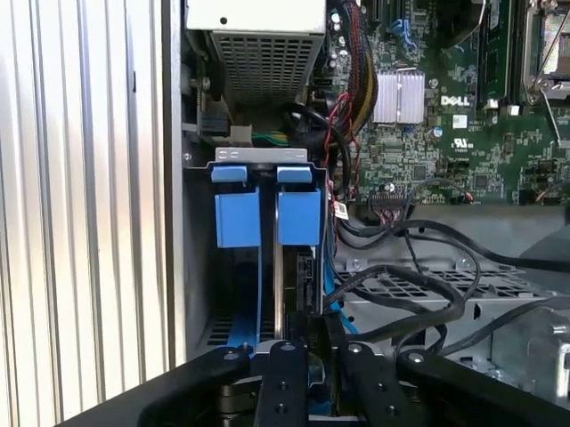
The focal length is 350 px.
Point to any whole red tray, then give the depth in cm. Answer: Can't see any whole red tray
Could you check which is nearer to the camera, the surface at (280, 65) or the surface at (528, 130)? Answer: The surface at (280, 65)
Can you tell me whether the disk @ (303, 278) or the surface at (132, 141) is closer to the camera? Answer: The disk @ (303, 278)
